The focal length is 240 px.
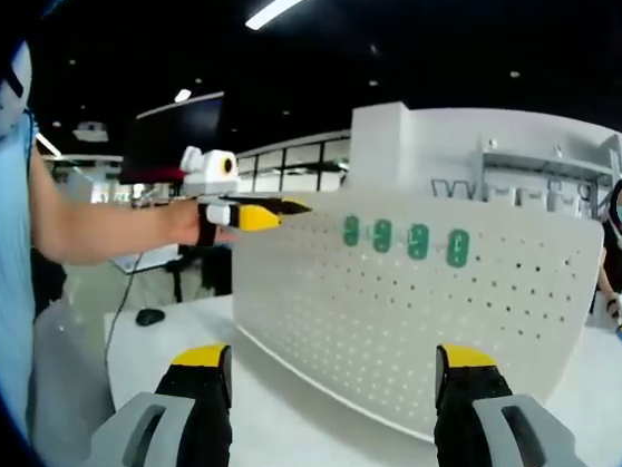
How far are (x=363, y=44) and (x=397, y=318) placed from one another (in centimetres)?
240.5

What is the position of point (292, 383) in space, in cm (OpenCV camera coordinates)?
(-4.3, 30.1, 40.5)

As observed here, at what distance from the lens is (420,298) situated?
269 millimetres

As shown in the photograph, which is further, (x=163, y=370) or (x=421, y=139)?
(x=421, y=139)

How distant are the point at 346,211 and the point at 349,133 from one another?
3.644m

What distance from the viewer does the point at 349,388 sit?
34.7cm

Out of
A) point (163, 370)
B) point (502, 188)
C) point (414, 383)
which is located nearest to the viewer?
point (414, 383)

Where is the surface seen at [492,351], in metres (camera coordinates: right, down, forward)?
(0.215, 0.144, 0.196)

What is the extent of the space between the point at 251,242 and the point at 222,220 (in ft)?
0.952

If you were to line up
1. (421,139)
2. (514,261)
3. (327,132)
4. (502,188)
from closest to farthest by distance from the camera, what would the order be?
1. (514,261)
2. (502,188)
3. (421,139)
4. (327,132)

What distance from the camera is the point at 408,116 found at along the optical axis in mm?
2532

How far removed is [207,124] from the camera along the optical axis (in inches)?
29.49

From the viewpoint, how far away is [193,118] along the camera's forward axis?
2.482 ft

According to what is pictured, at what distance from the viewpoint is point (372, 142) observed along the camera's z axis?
2.718m

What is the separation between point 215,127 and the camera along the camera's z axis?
29.40 inches

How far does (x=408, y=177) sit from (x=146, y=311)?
2.777 metres

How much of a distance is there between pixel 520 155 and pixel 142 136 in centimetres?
264.9

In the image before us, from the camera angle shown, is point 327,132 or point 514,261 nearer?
point 514,261

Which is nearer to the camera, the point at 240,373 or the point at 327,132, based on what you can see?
the point at 240,373

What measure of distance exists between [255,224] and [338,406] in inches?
13.94

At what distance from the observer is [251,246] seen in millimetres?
538

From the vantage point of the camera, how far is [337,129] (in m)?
3.656

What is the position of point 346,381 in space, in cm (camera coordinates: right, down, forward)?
(5.6, 26.0, 35.2)
